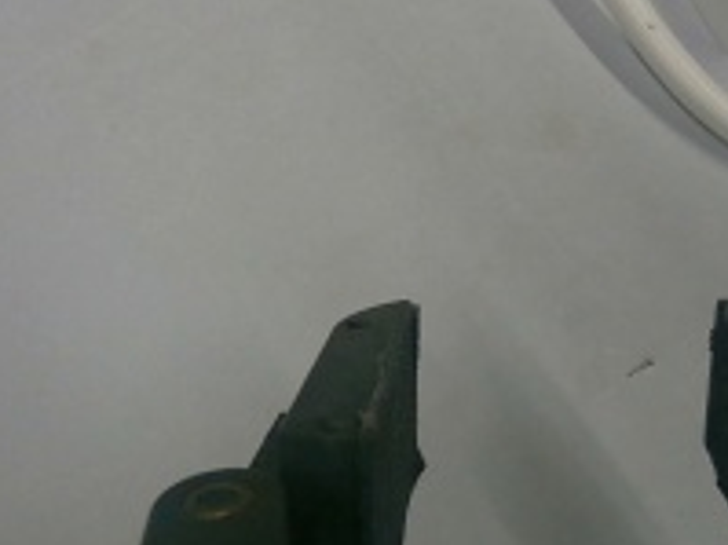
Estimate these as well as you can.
how far pixel (345, 466) from pixel (177, 12)
Give it in centimeters. Answer: 12.8 centimeters
Judging by depth only, is pixel (177, 12) nearer to the viewer than pixel (594, 374)? Answer: Nope
If you measured from the camera, would pixel (345, 466) or pixel (590, 199) be closer? Answer: Pixel (345, 466)
Along the viewing direction, how far away is pixel (660, 261), in centimeters? Answer: 14.8 centimeters
